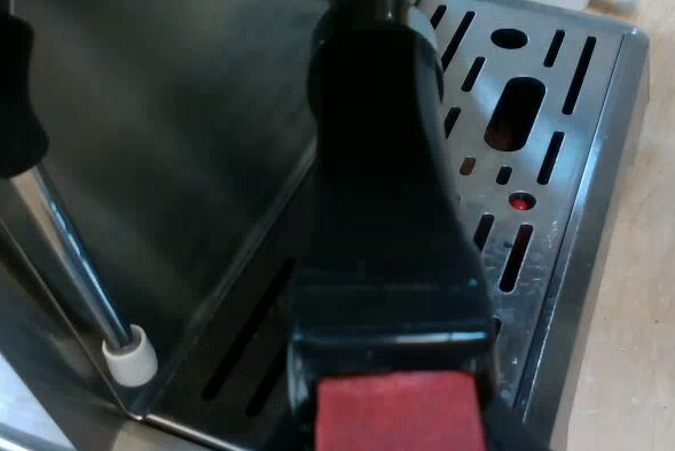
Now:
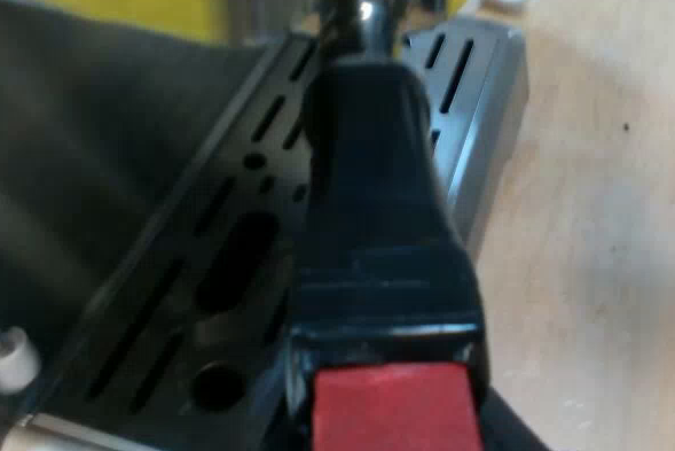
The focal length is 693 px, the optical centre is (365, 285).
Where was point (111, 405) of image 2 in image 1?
[225, 408]
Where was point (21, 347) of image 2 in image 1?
[142, 343]
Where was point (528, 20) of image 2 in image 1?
[640, 19]
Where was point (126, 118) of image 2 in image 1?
[249, 109]
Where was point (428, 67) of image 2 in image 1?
[546, 64]
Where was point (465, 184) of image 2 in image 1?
[592, 191]
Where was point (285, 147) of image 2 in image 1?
hidden
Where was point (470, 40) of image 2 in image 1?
[592, 37]
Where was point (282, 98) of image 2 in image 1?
hidden
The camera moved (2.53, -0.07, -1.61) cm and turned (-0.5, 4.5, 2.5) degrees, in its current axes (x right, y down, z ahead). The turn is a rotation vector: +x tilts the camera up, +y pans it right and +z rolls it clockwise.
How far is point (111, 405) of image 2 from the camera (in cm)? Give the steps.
In image 1: (225, 408)
Lens distortion: small
Without the rotation = (225, 408) rotated by (0.5, -4.5, -2.5) degrees = (173, 411)
Shift in x = 173 - 111 = 62 px
Pixels from centre = 173 - 365 = -192 px
Depth = (focal length × move right - pixels from centre × move ahead) / shift = (693 × 2.53 - (-192) × (-1.61)) / 62 = (1753.29 - 309.12) / 62 = 1444.17 / 62 = 23.3 cm
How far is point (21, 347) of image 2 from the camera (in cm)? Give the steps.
In image 1: (142, 343)
Lens distortion: small
Without the rotation = (142, 343) rotated by (0.5, -4.5, -2.5) degrees = (83, 350)
Shift in x = 83 - 21 = 62 px
Pixels from centre = 83 - 365 = -282 px
Depth = (focal length × move right - pixels from centre × move ahead) / shift = (693 × 2.53 - (-282) × (-1.61)) / 62 = (1753.29 - 454.02) / 62 = 1299.27 / 62 = 21.0 cm
